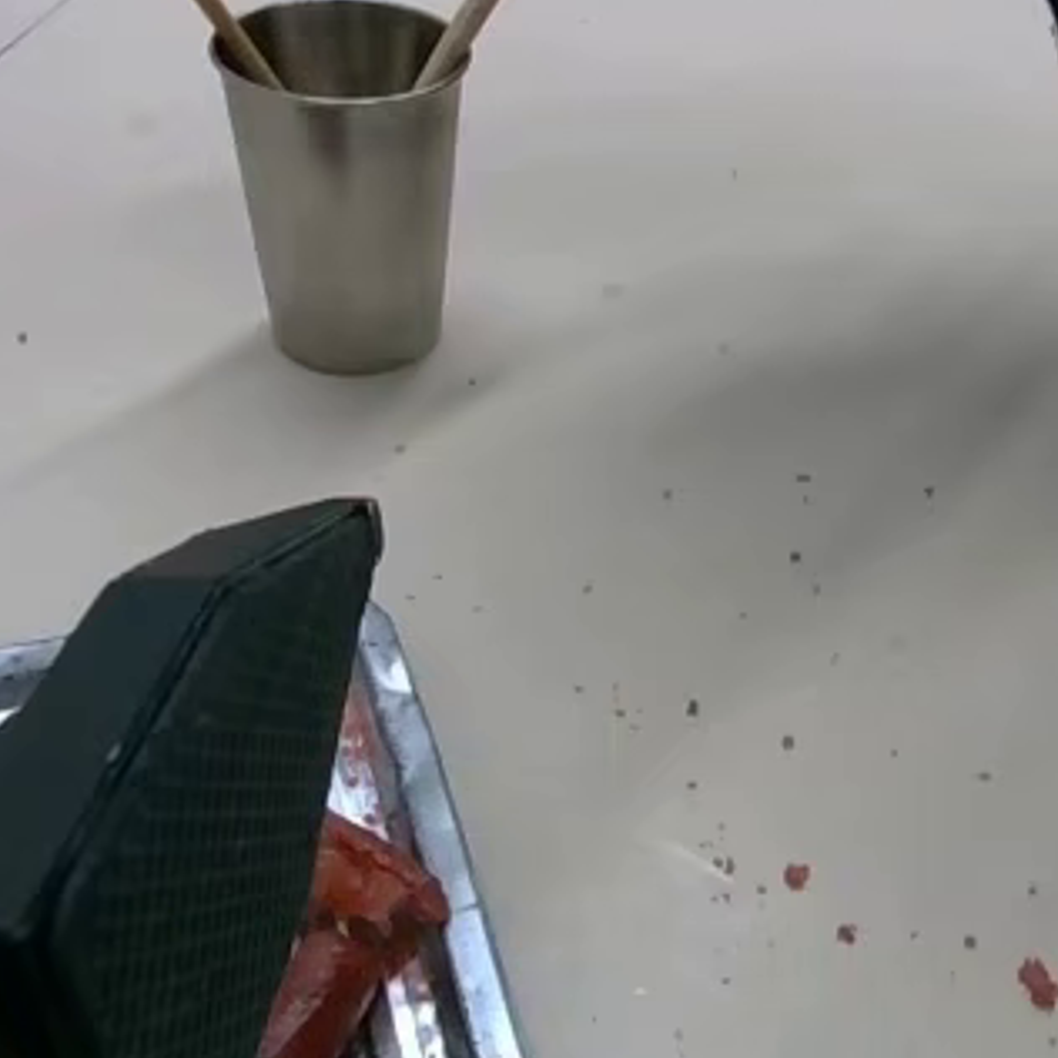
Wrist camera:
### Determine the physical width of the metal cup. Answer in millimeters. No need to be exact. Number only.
53

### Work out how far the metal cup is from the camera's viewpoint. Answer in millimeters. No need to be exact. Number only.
325

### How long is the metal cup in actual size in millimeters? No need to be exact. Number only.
99

